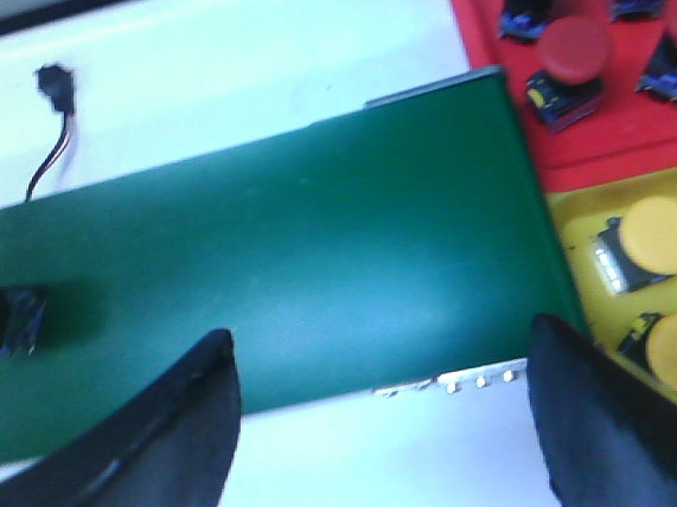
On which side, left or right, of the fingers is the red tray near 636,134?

Right

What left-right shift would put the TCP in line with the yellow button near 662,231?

Right: 13 cm

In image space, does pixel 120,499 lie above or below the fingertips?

Below

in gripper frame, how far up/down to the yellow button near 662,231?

Down: 3 cm

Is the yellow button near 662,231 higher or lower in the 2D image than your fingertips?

Higher

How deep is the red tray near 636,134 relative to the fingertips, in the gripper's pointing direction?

Around 25 cm

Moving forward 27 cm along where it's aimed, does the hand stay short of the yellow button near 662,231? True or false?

False

